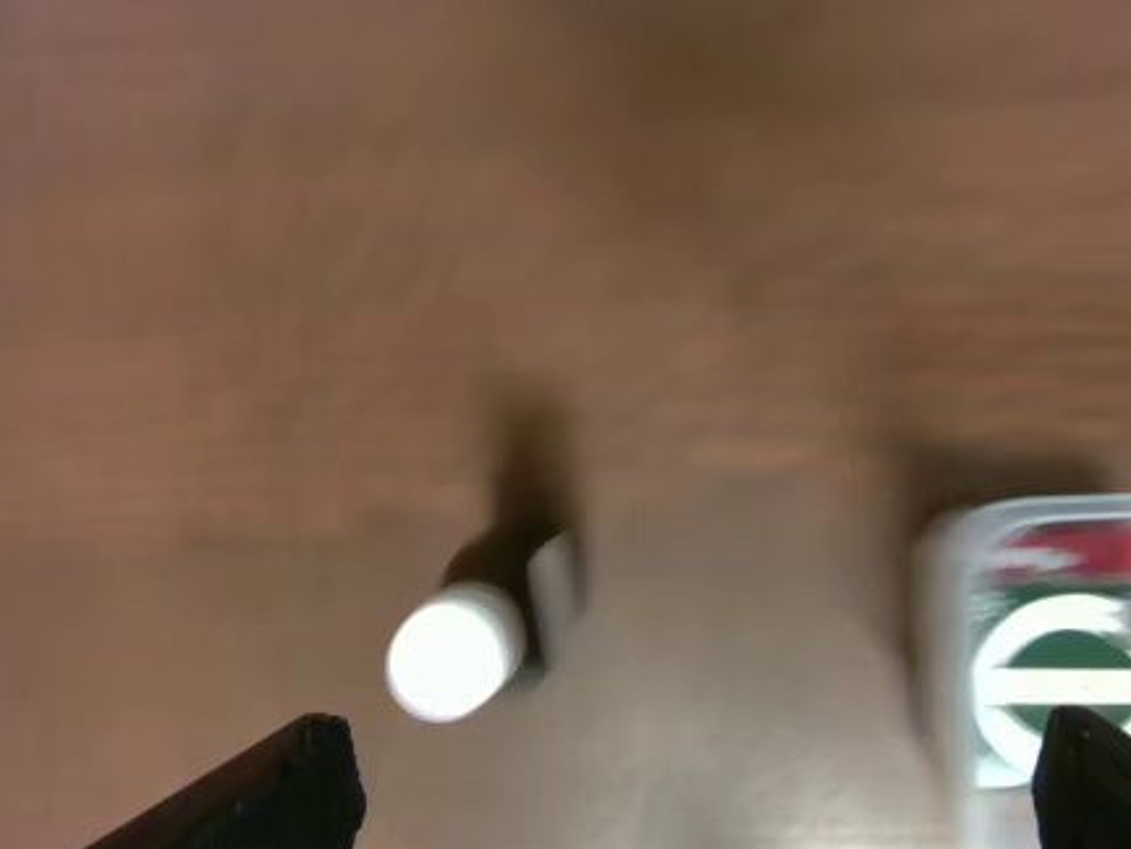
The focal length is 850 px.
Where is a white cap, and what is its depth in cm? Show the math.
Location: (456, 645)
Edges: (401, 706), (509, 598)
Span in pixels = √((509 - 401)² + (706 - 598)²) = 153 px
Actual span ≈ 3.9 cm
Depth = focal length × actual span / span in pixels = 850 × 3.9 / 153 = 21.7 cm
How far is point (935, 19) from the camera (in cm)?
32.5
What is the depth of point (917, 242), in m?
0.326
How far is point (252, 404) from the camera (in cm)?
34.2
